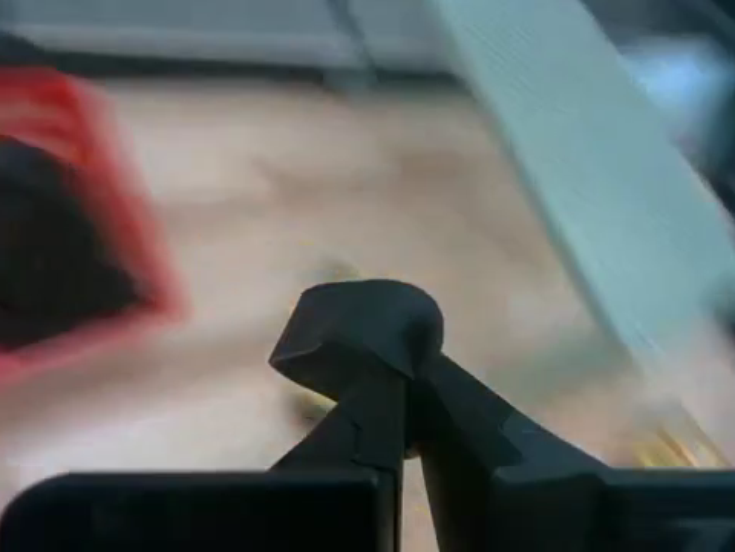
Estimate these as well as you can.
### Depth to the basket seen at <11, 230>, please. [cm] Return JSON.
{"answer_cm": 24.7}

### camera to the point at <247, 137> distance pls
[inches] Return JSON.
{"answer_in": 15.3}

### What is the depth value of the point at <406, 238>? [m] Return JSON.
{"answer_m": 0.425}

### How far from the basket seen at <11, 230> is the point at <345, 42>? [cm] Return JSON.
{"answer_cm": 34.7}

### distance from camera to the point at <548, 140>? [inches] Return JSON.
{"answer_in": 13.3}

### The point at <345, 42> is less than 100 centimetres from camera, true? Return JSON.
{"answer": true}

